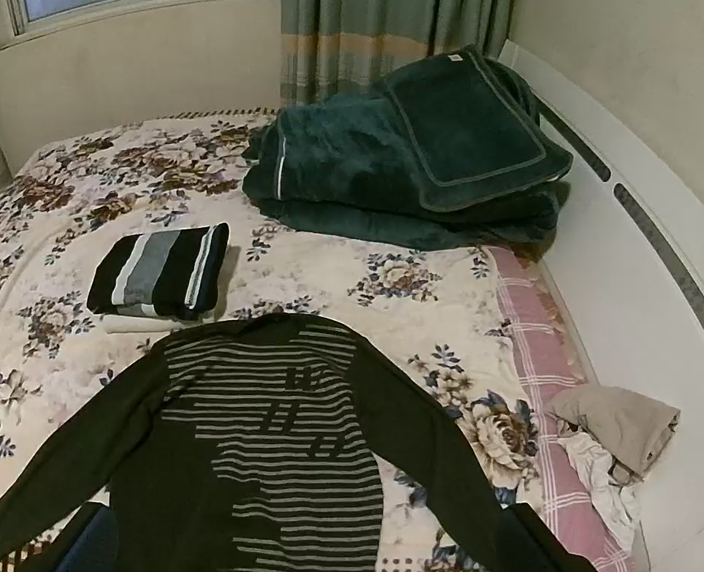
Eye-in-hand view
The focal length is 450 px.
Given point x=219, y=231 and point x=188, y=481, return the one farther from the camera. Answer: point x=219, y=231
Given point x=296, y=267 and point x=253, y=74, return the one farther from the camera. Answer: point x=253, y=74
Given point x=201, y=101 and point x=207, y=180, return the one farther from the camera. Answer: point x=201, y=101
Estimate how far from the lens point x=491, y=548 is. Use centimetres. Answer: 62.1 centimeters
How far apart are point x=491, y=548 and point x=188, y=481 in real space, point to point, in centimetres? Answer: 52.1 centimeters
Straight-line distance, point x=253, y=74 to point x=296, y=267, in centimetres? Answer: 113.0 centimeters
